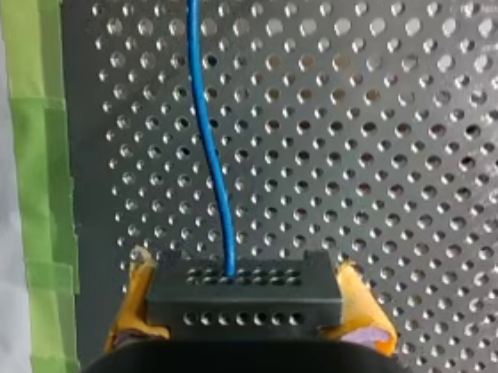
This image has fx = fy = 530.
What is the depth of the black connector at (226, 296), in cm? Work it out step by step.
Actual span ~ 4.0 cm
Edges: (146, 299), (338, 294)
Span in the image = sqrt((338 - 146)**2 + (299 - 294)**2) = 192 px
Distance = focal length * actual span / span in the image = 530 * 4.0 / 192 = 11.0 cm
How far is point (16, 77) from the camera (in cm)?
36.0
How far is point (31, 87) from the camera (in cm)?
36.1
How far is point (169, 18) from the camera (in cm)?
32.8
